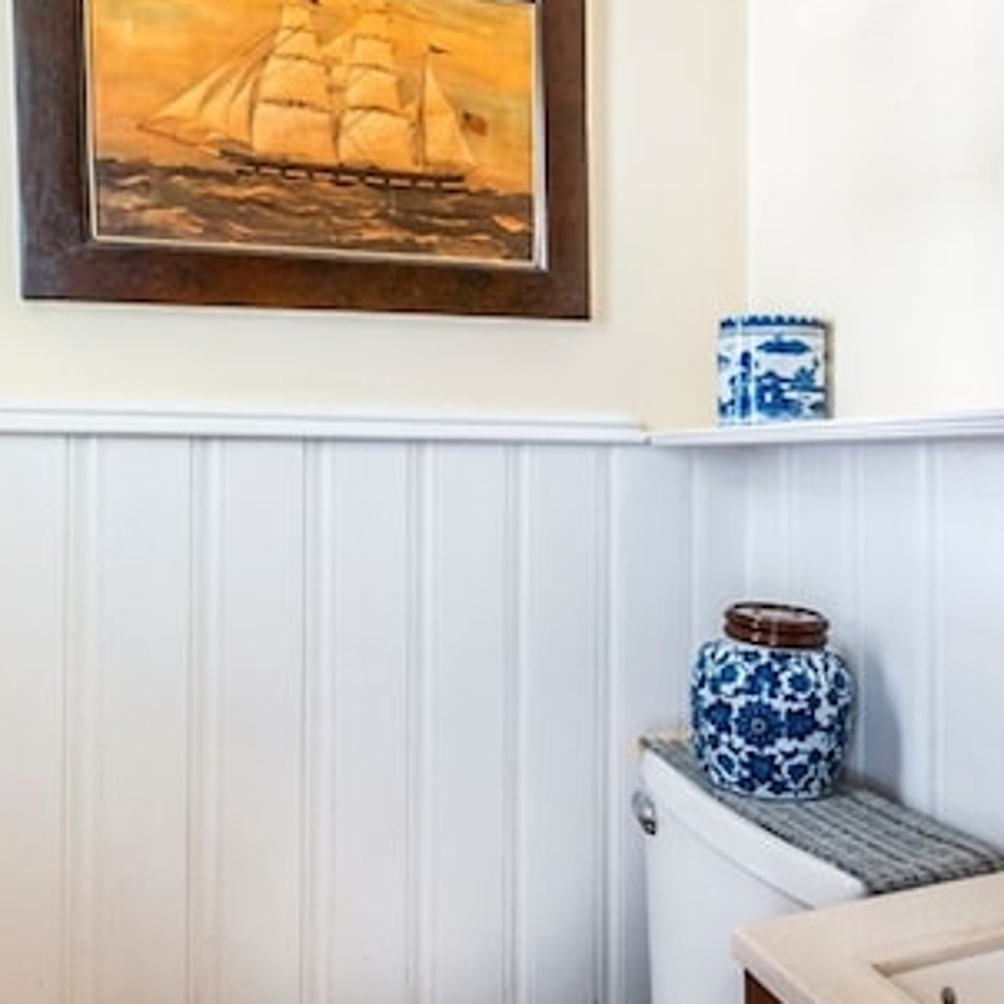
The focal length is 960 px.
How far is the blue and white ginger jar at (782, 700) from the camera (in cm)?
110.2
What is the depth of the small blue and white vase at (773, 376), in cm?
125.3
